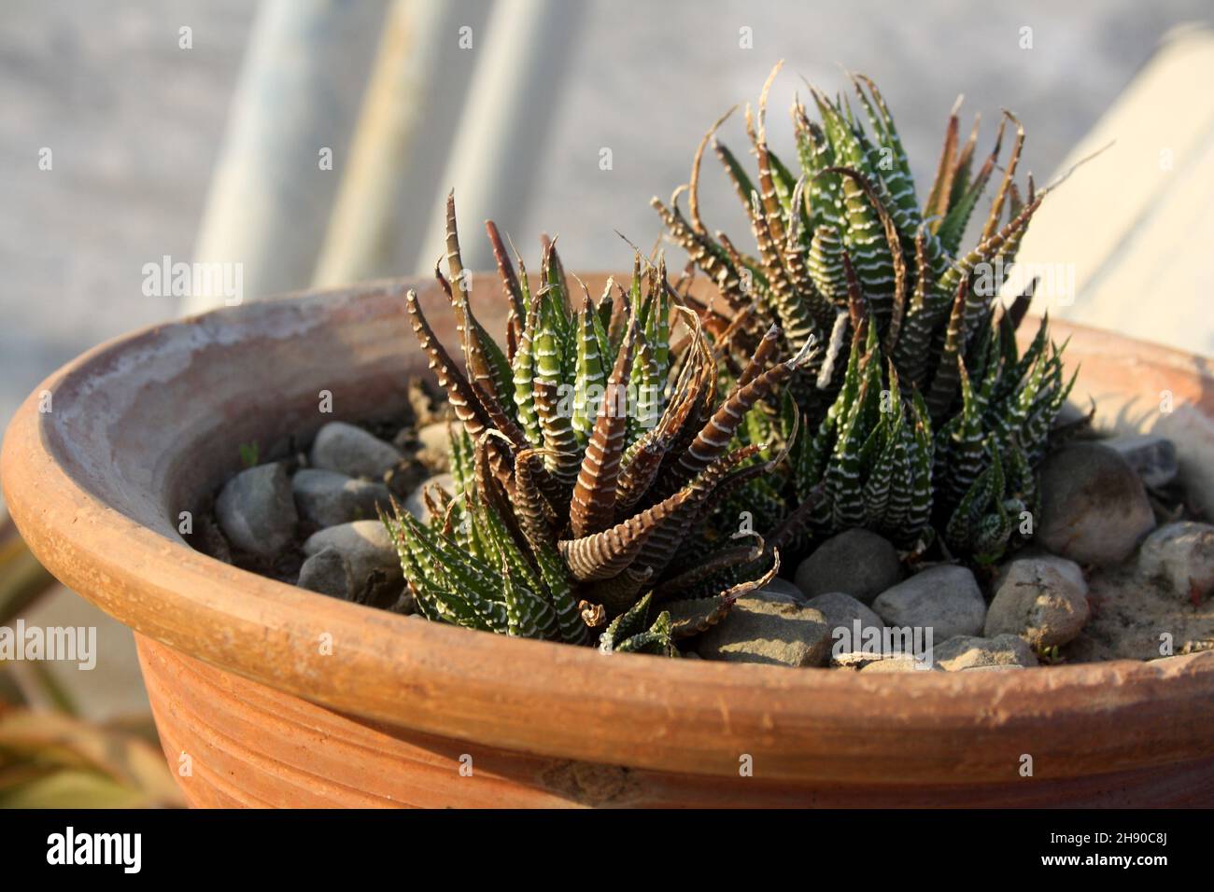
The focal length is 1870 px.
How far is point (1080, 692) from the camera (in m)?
0.348
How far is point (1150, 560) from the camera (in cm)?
46.5
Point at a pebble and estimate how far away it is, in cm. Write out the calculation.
Location: (769, 633)
Endpoints: (700, 637), (829, 633)
Span in the image = √((829 - 700)² + (637 - 633)²) = 129 px
True span ≈ 2.8 cm
Distance from the camera = focal length · true span / span in the image = 1870 · 2.8 / 129 = 40.6 cm
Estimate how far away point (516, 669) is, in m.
0.346
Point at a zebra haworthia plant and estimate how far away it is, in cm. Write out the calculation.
Location: (890, 321)
Endpoints: (777, 65), (995, 557)
Span in the image = √((995 - 777)² + (557 - 65)²) = 538 px
True span ≈ 13.0 cm
Distance from the camera = focal length · true span / span in the image = 1870 · 13.0 / 538 = 45.2 cm
